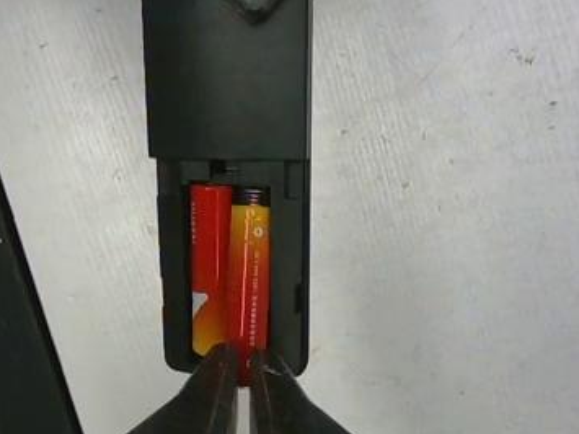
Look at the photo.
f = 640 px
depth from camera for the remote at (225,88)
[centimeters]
14.8 centimeters

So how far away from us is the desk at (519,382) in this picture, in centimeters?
31.8 centimeters

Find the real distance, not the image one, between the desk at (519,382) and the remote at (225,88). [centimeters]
24.0 centimeters

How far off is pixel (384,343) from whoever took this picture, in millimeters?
319 millimeters

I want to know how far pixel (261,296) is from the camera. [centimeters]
15.0 centimeters

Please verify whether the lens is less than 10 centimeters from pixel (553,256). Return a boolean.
False

